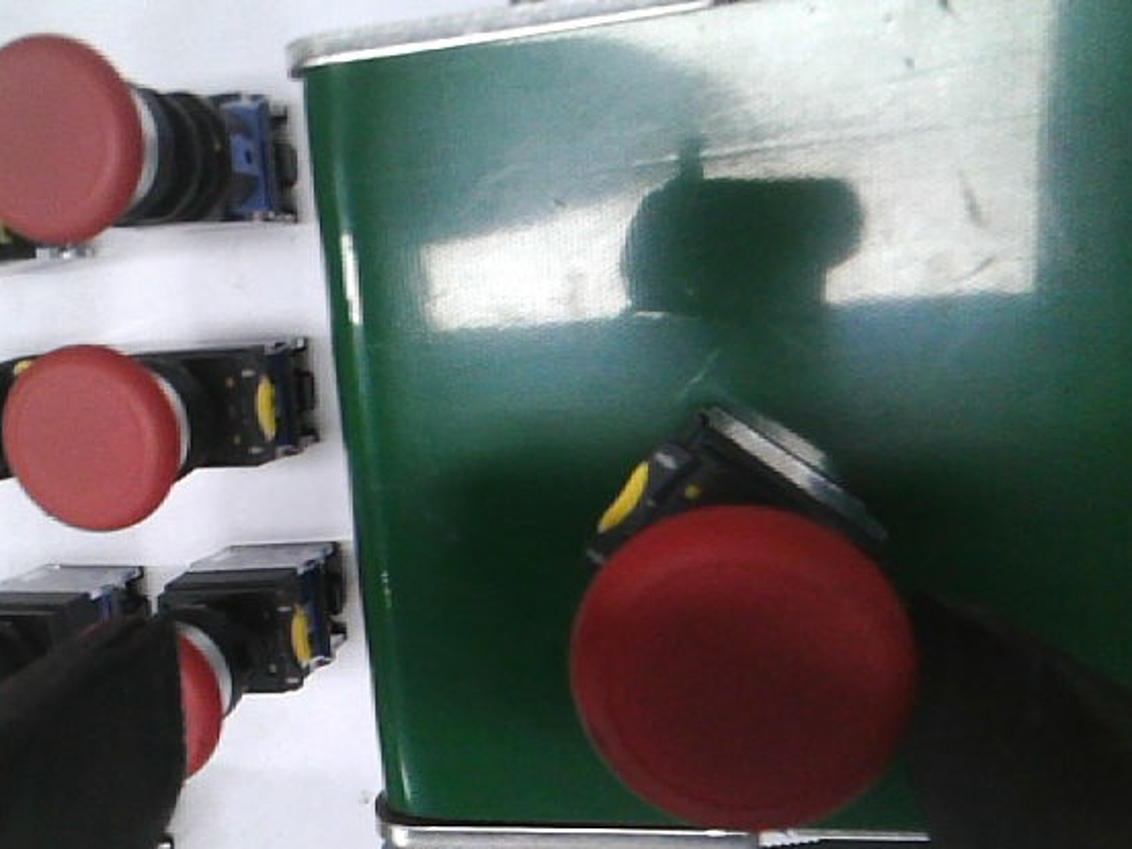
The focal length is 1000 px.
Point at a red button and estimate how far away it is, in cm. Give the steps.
Location: (745, 655)
Edge pixels: (573, 668), (915, 668)
Size in pixels = 915 - 573 = 342 px
True size ≈ 3.7 cm
Distance = focal length × true size / size in pixels = 1000 × 3.7 / 342 = 10.8 cm
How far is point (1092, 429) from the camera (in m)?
0.167
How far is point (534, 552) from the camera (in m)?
0.192
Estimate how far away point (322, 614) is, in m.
0.262
